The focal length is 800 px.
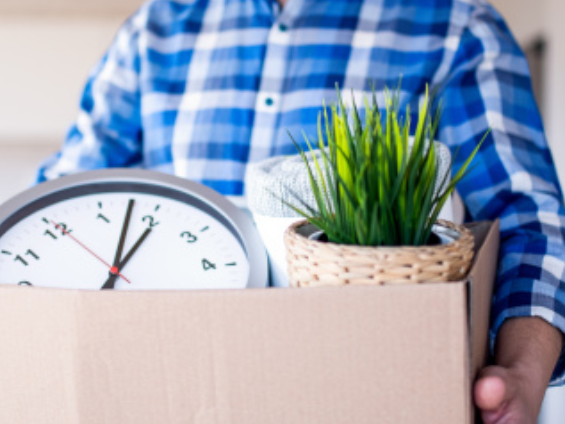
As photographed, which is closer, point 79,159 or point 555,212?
point 555,212

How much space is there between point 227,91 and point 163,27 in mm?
147

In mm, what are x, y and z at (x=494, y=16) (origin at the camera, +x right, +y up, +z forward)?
(248, 228, 949)

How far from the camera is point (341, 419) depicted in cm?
52

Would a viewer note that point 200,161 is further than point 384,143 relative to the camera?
Yes

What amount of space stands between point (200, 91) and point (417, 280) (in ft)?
1.81

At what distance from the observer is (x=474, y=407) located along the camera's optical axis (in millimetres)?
538

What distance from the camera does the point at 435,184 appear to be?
0.61m

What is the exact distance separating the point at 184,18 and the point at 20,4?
13.5ft

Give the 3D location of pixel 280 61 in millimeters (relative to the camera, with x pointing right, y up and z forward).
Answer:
(-3, 185, 979)

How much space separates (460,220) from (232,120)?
0.36m

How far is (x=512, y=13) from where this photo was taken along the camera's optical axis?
159 inches

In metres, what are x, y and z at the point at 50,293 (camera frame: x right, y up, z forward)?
(-0.15, -0.05, 0.50)

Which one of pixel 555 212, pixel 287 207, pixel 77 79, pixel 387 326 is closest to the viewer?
pixel 387 326

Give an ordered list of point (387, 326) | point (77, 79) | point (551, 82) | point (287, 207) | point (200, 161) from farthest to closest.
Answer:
1. point (77, 79)
2. point (551, 82)
3. point (200, 161)
4. point (287, 207)
5. point (387, 326)

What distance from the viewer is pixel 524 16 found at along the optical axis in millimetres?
3793

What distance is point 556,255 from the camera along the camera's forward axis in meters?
0.74

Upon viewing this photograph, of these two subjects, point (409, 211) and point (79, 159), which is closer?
point (409, 211)

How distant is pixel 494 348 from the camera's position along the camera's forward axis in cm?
69

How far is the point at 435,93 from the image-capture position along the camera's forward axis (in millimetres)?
866

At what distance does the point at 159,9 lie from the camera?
105 centimetres

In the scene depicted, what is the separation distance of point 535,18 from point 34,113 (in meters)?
2.60

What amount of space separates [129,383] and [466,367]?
22cm
